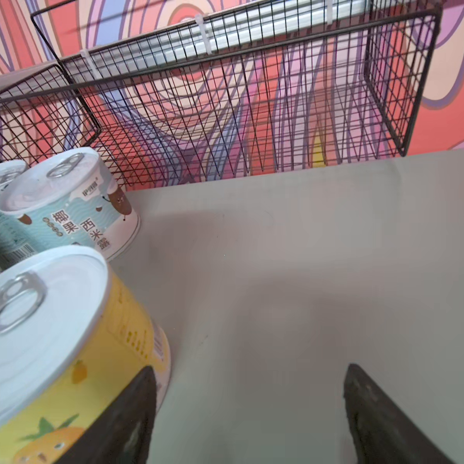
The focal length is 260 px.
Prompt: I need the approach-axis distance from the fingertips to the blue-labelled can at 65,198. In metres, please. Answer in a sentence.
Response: The approach-axis offset between the TCP and the blue-labelled can at 65,198 is 0.106 metres.

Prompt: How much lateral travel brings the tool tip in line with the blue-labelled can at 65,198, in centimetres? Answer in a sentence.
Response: With respect to the gripper tips, the lateral displacement of the blue-labelled can at 65,198 is 11.8 centimetres to the left.

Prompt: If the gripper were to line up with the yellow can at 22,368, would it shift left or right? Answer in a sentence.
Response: Relative to the gripper, the yellow can at 22,368 is on the left.

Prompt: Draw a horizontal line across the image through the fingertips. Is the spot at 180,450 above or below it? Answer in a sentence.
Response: In the image, the spot at 180,450 is below the fingertips.

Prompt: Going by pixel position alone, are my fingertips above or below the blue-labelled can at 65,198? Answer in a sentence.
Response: In the shot, the fingertips are below the blue-labelled can at 65,198.

